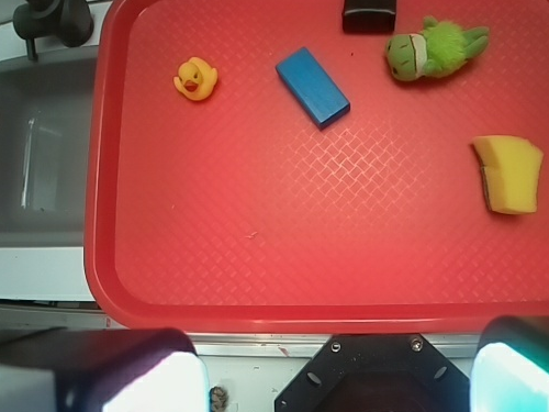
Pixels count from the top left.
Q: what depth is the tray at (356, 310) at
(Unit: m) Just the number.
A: 0.275
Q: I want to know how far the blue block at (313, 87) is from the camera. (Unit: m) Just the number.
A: 0.285
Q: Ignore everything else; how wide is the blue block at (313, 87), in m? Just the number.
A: 0.031
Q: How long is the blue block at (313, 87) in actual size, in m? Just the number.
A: 0.065
